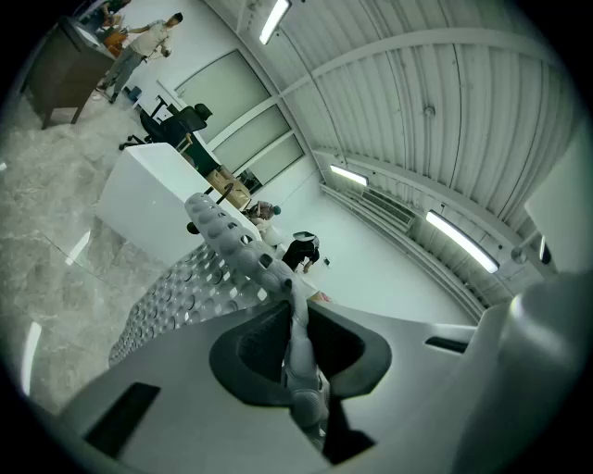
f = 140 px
What's the distance from my viewpoint to the spot at 418,222?
1) 4.14 m
2) 2.10 m
2
Less than 6 m from the camera: is that where the spot at 372,255 is?
1) Yes
2) No
1
camera to the spot at 297,153 distance pls
1) 6.88 m
2) 3.76 m
3) 12.59 m
4) 2.06 m
2
Measure the straight-line distance from the spot at 232,154 to the spot at 297,153.
1) 1.84 m
2) 1.06 m
1
Give me the range from the camera to the spot at 232,154.
1) 1.49 m
2) 0.36 m
3) 3.06 m
4) 0.73 m
3
Could you estimate how far the spot at 270,141 is from the camera?
1) 3.26 m
2) 8.14 m
3) 5.15 m
1
Where along the depth axis is the spot at 294,200, counting from the camera?
1) 7.60 m
2) 4.46 m
3) 12.96 m
2
How far does the camera sit from the spot at 379,307?
1) 3.91 m
2) 2.30 m
2
